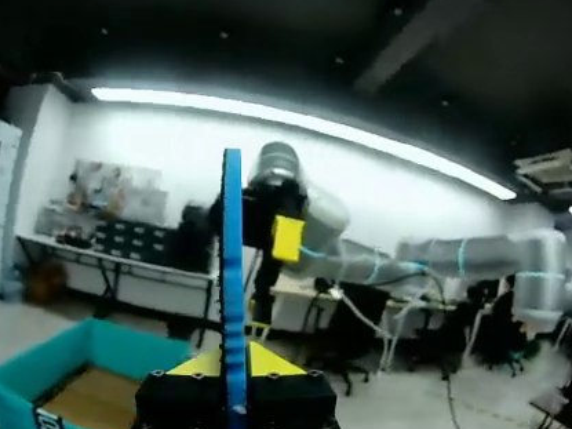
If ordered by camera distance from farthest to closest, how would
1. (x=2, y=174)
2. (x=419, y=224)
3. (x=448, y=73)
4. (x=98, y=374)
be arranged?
(x=419, y=224) > (x=448, y=73) > (x=2, y=174) > (x=98, y=374)

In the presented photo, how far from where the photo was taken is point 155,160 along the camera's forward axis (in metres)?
3.012

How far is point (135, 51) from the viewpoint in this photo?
2.700 metres

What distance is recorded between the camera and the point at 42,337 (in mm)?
1654

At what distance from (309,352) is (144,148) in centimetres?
295.4

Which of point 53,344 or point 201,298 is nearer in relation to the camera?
point 53,344

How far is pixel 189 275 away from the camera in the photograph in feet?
8.711

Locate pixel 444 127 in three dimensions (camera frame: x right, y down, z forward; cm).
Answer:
(212.4, -115.8, 333.5)

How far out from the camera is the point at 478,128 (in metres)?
3.391

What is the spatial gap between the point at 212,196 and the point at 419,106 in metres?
2.793

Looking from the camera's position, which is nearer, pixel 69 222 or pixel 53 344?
pixel 53 344

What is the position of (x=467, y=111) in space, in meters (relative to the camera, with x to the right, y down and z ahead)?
(2.393, -1.350, 3.072)

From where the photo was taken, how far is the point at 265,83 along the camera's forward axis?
2987mm

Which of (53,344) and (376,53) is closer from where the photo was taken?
(53,344)

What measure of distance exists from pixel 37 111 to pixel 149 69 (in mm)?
1388

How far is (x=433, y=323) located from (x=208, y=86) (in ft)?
12.566

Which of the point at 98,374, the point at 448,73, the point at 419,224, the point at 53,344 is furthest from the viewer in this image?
the point at 419,224

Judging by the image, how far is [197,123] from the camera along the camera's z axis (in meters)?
3.136

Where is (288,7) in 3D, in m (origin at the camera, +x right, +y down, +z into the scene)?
(0.102, -1.915, 2.207)

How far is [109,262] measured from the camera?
2.841m

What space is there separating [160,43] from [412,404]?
448.3cm

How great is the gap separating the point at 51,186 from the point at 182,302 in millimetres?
2238

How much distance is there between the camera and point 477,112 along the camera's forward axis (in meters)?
3.016
